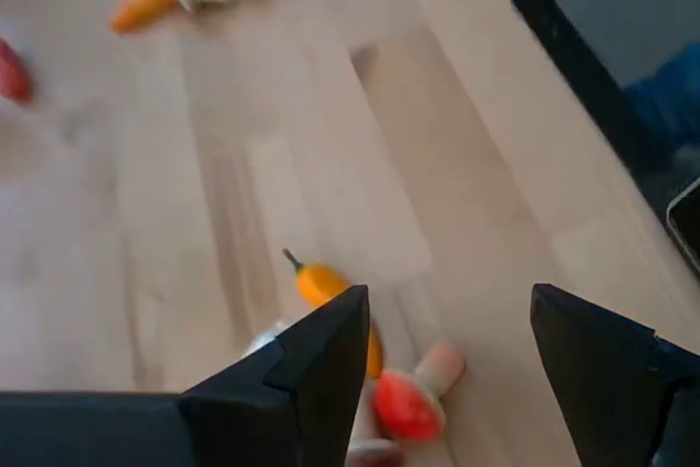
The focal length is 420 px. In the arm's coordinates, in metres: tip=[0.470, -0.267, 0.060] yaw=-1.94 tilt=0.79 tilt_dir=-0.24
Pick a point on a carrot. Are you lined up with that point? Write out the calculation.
Carrot: pixel (126, 18)
Going straight down, the gripper lands at: (456, 349)
Gap right in the image ≈ -0.196 m
Gap up in the image ≈ 0.204 m
Image right, in the arm's axes = (cos(yaw), sin(yaw)) = (cos(-1.94), sin(-1.94)) = (-0.361, -0.933)
Image up, in the arm's axes = (-sin(yaw), cos(yaw)) = (0.933, -0.361)
Move = gap right * image right + gap up * image up = -0.196 * (-0.361, -0.933) + 0.204 * (0.933, -0.361) = (0.261, 0.109) m
New position = tip + move = (0.470, -0.267) + (0.261, 0.109) = (0.731, -0.158) m
Distance to move = sqrt(0.261^2 + 0.109^2) = 0.283 m
Lined up (within 0.02 m)? 0.283 >= 0.02, so no
